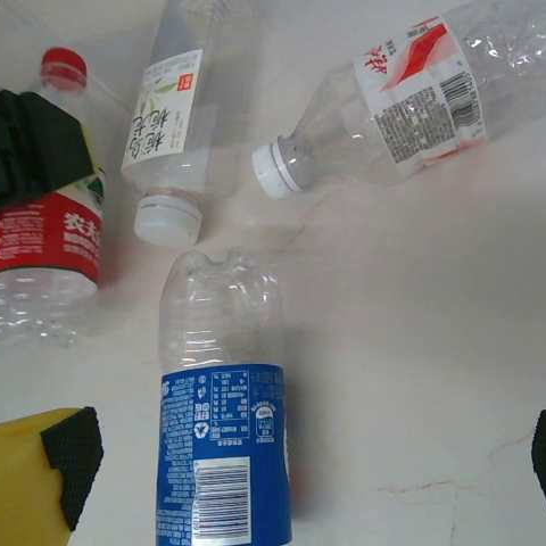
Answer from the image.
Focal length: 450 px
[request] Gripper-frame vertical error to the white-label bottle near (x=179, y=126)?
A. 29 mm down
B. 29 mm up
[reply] B
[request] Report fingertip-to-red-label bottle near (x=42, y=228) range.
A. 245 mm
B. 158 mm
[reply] A
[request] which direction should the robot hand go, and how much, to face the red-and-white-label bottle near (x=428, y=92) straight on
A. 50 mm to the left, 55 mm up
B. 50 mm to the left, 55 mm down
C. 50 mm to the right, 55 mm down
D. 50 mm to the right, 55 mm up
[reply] D
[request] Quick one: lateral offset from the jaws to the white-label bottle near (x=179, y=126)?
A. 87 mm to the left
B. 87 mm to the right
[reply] A
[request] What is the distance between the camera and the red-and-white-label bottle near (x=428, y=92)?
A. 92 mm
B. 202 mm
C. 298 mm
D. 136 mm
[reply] B
